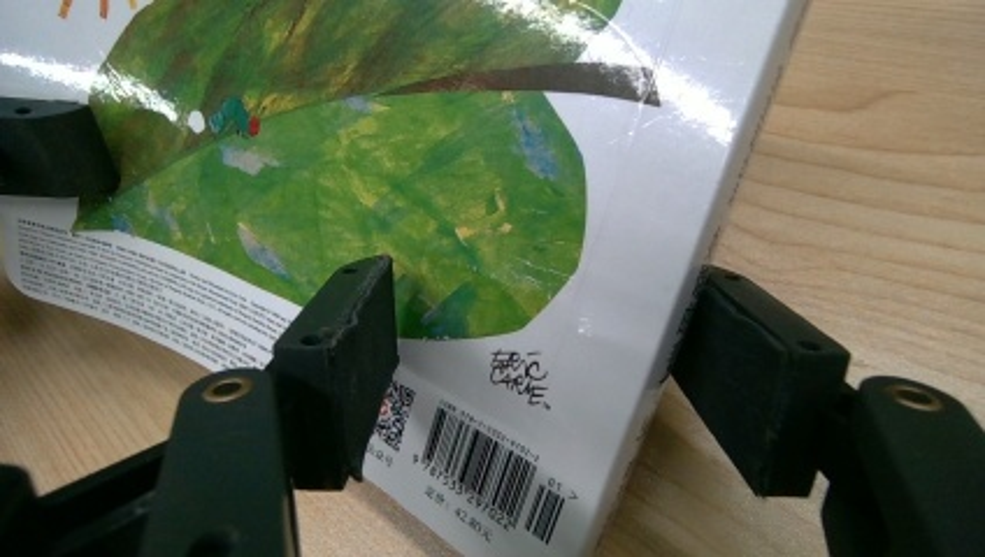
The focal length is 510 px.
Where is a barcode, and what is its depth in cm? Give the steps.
Position in the image: (491, 469)
Opposite edges: (430, 433), (527, 497)
Apparent span = √((527 − 430)² + (497 − 433)²) = 116 px
Real span ≈ 2.0 cm
Distance from the camera = focal length × real span / apparent span = 510 × 2.0 / 116 = 8.8 cm
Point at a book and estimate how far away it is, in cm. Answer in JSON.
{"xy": [500, 140], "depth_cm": 8.3}
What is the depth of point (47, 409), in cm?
16.7
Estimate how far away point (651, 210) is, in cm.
7.3
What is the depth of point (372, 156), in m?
0.10
